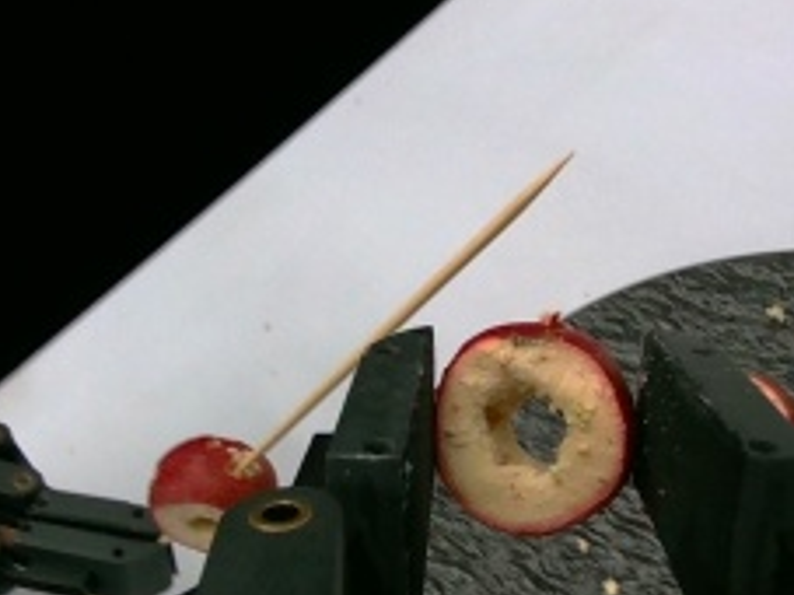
1. Ignore everything else; how wide is the red cored fruit slice at 529,369? Give it in centimetres. Digits only.
2.2
2. Give the depth of the wooden skewer at 522,197 relative to the camera. Give it in centimetres. Digits only.
34.3
